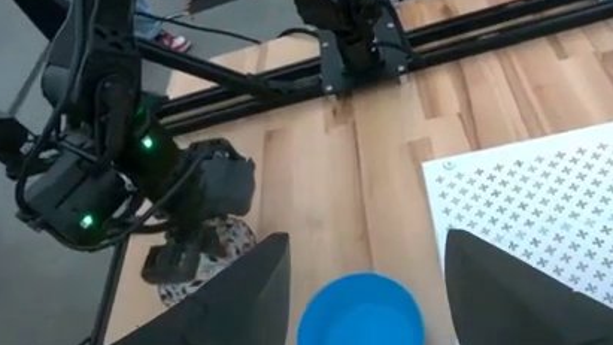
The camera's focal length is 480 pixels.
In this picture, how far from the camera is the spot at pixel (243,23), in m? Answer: 2.281
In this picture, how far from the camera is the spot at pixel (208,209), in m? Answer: 0.470
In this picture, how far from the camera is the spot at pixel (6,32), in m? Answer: 3.500
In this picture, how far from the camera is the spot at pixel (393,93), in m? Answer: 0.684
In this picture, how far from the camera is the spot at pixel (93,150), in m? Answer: 0.403
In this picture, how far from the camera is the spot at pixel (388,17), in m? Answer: 0.731
